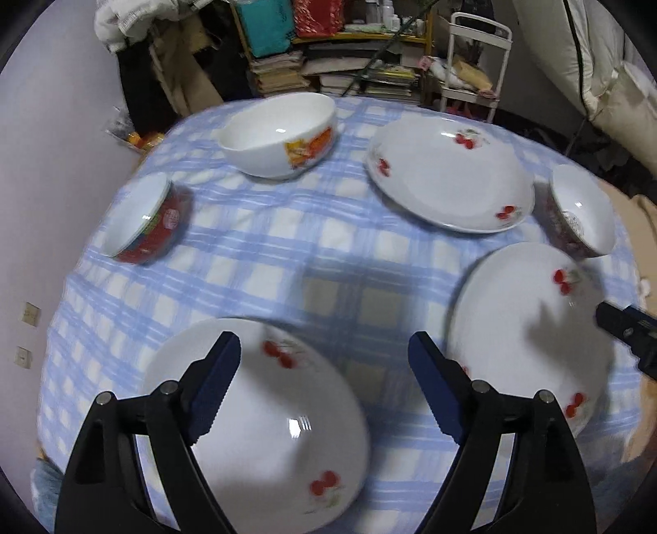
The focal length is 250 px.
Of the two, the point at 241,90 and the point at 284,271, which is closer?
the point at 284,271

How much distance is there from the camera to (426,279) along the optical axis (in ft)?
0.649

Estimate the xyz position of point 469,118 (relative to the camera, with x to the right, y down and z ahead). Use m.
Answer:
(0.644, -0.666, 0.852)

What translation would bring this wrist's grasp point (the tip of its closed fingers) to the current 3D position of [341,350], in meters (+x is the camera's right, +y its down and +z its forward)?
(0.013, 0.028, 0.055)

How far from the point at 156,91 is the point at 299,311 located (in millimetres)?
1061

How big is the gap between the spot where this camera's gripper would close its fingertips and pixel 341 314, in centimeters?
6.7

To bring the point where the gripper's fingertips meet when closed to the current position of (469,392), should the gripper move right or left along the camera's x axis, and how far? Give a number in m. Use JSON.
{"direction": "right", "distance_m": 0.048}

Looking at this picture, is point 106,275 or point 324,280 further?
point 106,275

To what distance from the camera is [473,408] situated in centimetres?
6.1

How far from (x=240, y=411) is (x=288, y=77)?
3.444ft

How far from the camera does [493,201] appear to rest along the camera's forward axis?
8.87 inches

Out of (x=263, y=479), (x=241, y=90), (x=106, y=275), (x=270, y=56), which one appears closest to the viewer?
(x=263, y=479)

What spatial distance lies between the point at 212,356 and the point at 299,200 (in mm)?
183

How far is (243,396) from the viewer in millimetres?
175

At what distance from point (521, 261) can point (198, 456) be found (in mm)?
335

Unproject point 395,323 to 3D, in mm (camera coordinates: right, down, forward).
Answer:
(54, 43, 187)

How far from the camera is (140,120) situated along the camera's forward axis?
691 millimetres

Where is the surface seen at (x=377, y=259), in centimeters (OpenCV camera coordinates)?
(4.5, -0.6, 21.2)

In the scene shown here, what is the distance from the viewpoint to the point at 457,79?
54.2 cm

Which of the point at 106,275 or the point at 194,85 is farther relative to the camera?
the point at 194,85

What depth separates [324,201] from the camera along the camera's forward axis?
0.239 metres

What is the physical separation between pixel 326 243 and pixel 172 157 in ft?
1.076

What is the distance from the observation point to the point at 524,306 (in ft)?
0.576

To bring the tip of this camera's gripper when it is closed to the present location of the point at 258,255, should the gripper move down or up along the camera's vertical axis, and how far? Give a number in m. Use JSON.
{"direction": "up", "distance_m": 0.046}

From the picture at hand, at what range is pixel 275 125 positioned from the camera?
0.286 m

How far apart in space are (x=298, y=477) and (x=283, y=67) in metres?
1.105

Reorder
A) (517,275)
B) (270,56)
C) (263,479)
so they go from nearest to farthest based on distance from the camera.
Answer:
(263,479)
(517,275)
(270,56)
